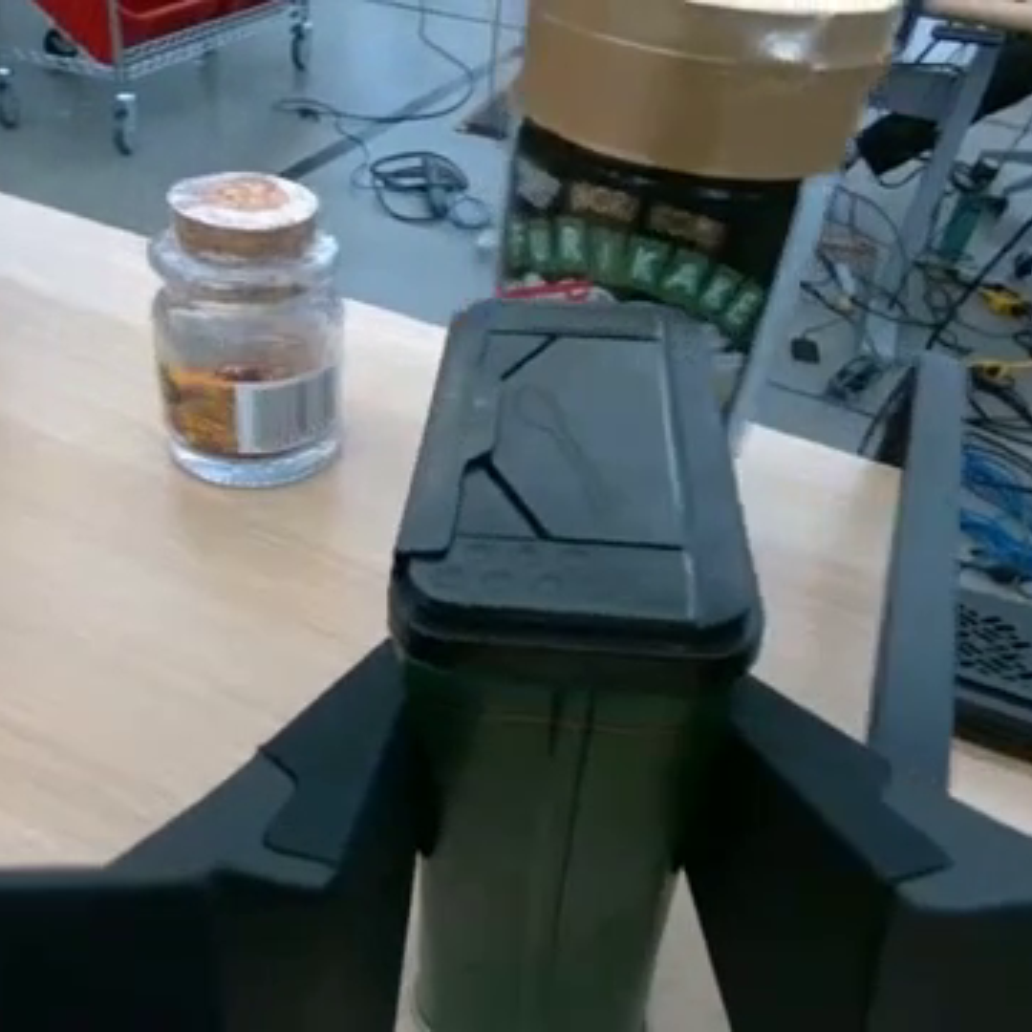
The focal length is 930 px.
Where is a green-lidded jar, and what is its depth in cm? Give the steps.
Position in the image: (574, 571)
Edges: (405, 666), (746, 666)
Span in the image = 746 - 405 = 341 px
Physical span ≈ 2.7 cm
Distance from the camera = focal length · physical span / span in the image = 930 · 2.7 / 341 = 7.4 cm
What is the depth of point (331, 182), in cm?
275.7
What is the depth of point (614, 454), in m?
0.087
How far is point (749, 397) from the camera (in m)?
0.179
